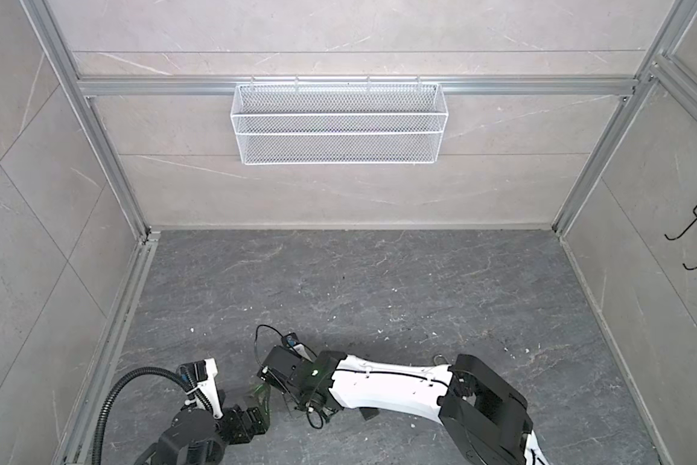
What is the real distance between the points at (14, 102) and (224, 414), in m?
0.67
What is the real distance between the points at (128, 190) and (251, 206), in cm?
32.0
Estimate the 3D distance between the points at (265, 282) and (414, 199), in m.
0.46
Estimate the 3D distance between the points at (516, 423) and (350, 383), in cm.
21.7
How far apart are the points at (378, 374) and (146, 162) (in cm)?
83.0
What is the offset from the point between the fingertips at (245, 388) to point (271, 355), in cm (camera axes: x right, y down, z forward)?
5.3, -7.0, -5.8
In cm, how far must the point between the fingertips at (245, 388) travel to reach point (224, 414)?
10.8
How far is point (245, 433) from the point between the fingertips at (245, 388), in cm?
11.1
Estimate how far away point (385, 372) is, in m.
0.60
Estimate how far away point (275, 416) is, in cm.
89.5
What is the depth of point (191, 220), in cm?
125.8
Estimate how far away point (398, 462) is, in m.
0.84
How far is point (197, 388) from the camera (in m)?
0.64
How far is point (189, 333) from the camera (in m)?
1.02
